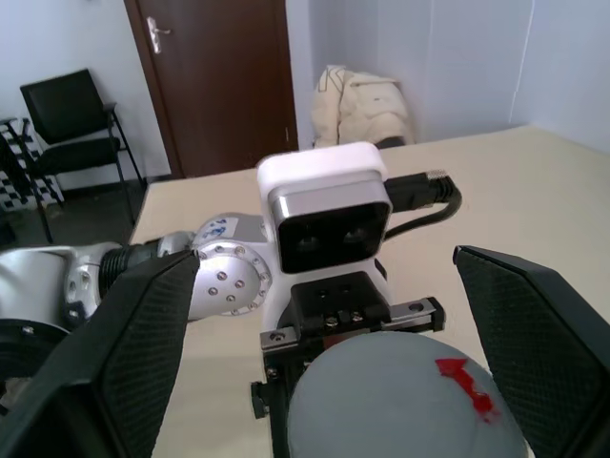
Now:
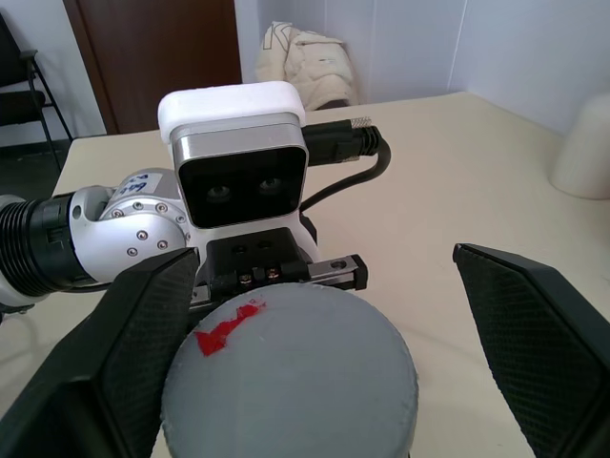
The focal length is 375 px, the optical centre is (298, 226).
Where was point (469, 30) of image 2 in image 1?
[530, 64]
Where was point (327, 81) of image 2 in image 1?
[382, 119]
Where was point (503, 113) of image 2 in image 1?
[573, 146]
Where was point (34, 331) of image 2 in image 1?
hidden
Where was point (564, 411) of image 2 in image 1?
on the gripper
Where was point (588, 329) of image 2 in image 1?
on the gripper
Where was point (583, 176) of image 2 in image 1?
out of view
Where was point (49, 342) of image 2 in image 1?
hidden
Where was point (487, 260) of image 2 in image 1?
on the gripper
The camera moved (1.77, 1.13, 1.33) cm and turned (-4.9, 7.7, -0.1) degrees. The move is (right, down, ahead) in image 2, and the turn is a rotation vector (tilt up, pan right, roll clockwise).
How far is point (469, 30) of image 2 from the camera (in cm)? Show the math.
Same point in image 1: (530, 64)
Lens distortion: small
Corrected for the turn = (530, 64) rotated by (4.9, -7.7, 0.1) degrees = (473, 38)
Parallax in y = 38 - 30 = 8 px, too small to triangulate
Depth by eye ≈ 77.9 cm
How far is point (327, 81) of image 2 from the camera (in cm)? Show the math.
Same point in image 1: (382, 119)
Lens distortion: small
Corrected for the turn = (382, 119) rotated by (4.9, -7.7, 0.1) degrees = (332, 86)
Parallax in x = 332 - 327 = 5 px, too small to triangulate
Depth by eye ≈ 113.7 cm
